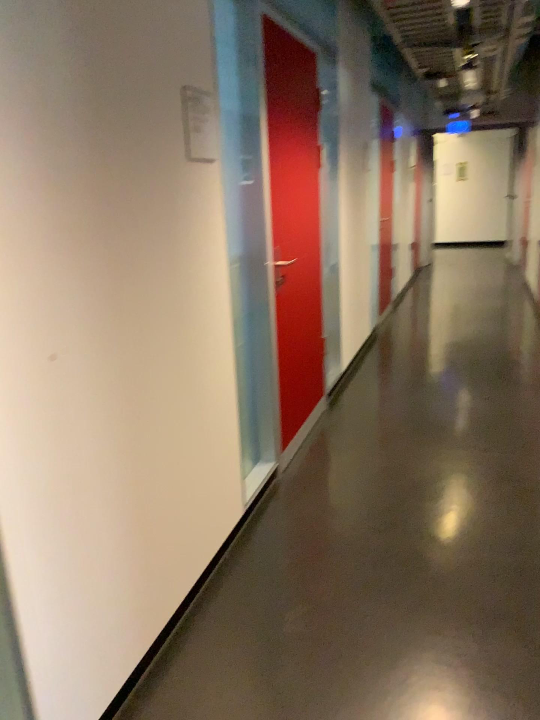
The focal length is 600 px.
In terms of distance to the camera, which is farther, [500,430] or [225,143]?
[500,430]

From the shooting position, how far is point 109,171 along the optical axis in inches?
58.1

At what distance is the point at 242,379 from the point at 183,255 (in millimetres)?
831

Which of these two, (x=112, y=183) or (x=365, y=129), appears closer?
(x=112, y=183)

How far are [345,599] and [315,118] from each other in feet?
7.83

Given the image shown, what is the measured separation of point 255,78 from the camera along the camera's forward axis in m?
2.46

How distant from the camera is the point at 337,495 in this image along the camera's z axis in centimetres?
278

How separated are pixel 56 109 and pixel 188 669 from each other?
5.18ft

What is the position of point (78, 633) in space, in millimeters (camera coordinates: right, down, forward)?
(-459, 679, 1447)

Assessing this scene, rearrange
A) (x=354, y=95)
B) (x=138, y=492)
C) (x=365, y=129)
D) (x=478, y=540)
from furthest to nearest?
(x=365, y=129), (x=354, y=95), (x=478, y=540), (x=138, y=492)

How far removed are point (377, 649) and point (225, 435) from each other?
0.90m

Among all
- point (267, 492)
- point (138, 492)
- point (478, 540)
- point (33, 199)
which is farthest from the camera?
point (267, 492)

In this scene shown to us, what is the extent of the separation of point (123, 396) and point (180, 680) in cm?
87

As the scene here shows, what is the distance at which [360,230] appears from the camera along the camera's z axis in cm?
448

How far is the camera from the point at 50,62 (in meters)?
1.26

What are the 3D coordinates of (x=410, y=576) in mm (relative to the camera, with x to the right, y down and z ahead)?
(515, 815, 2174)

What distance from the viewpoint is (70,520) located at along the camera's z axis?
1.40 metres

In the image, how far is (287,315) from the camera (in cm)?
300

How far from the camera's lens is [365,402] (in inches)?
157

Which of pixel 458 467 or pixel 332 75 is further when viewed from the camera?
pixel 332 75

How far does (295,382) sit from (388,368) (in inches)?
66.2

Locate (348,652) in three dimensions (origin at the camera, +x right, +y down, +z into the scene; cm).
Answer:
(25, 92, 184)

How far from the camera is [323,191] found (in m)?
3.61
